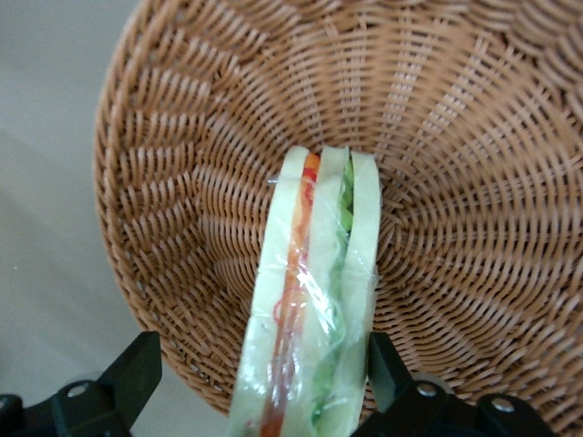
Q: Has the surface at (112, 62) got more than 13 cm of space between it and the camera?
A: Yes
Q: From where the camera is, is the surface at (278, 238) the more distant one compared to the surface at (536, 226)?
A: No
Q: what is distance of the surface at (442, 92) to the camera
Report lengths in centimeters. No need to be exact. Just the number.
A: 17
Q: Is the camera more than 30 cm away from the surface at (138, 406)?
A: No
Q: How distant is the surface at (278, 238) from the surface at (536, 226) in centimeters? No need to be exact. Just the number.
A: 13
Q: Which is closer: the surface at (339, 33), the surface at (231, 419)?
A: surface at (231, 419)
